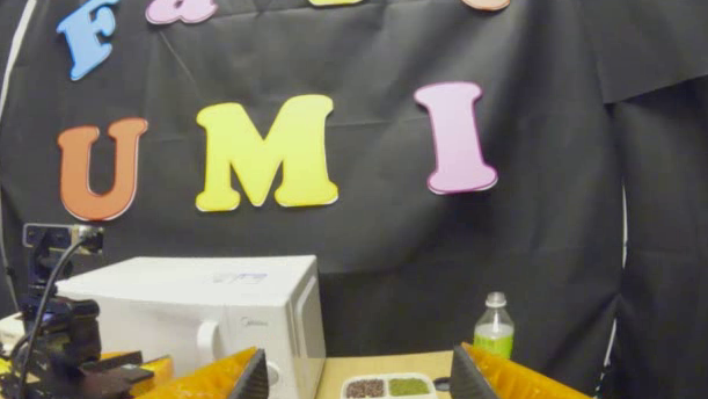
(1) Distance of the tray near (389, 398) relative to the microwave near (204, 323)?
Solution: Around 13.8 inches.
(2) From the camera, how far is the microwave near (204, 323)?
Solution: Around 17.4 inches.
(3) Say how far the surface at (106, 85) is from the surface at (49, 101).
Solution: Around 7.7 inches.
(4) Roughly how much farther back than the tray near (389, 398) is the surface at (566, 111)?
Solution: Around 11.0 inches.
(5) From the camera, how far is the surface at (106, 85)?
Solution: Around 31.2 inches.
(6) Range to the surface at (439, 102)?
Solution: Around 34.1 inches.
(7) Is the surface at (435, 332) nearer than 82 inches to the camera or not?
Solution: Yes.
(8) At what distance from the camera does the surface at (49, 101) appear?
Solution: Around 29.3 inches.
